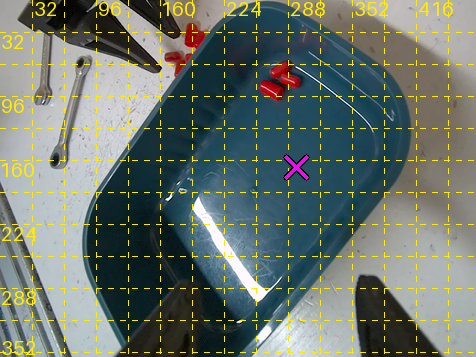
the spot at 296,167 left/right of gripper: right
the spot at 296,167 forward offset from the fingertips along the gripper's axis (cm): 13
